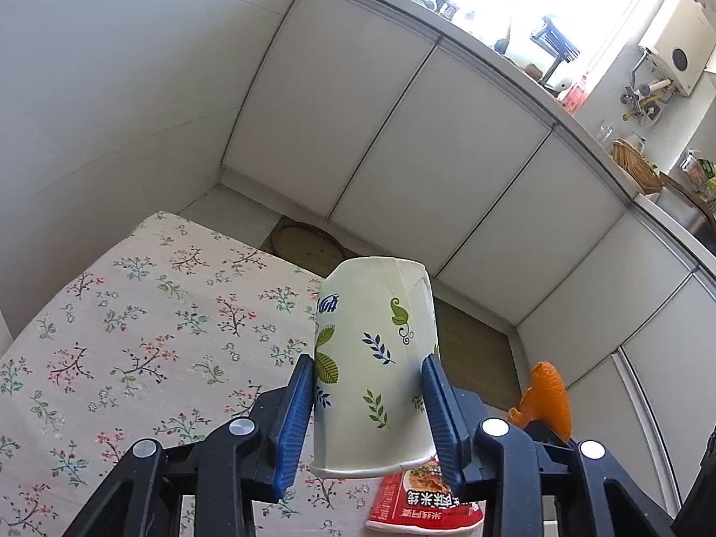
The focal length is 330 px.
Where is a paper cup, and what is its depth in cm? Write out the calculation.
Pixel: (375, 308)
Opposite edges: (315, 366), (420, 370)
Apparent span = sqrt((420 - 315)**2 + (370 - 366)**2) = 105 px
Actual span ~ 3.6 cm
Distance from the camera = focal length * actual span / apparent span = 330 * 3.6 / 105 = 11.3 cm
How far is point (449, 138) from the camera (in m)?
0.827
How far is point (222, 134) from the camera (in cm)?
81.8
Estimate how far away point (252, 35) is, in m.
0.597
